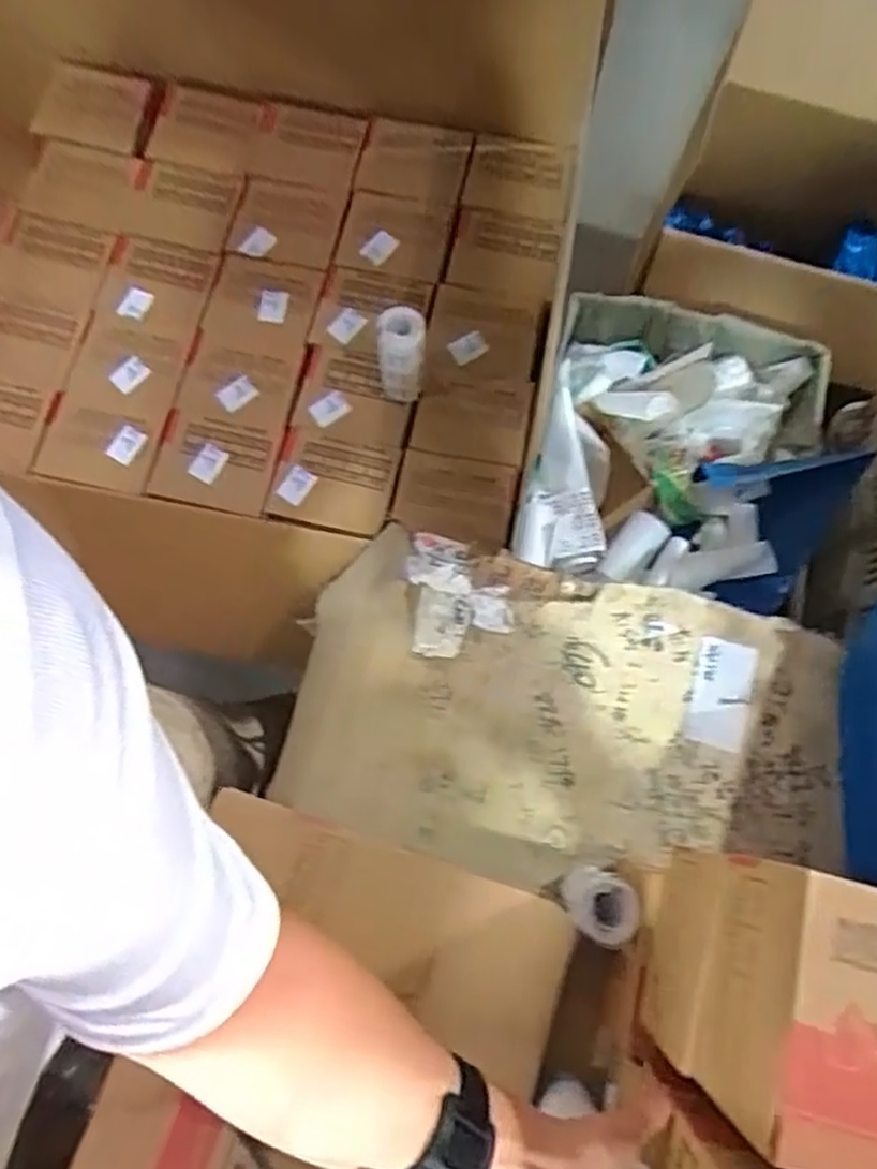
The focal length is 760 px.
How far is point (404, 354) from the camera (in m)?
0.783
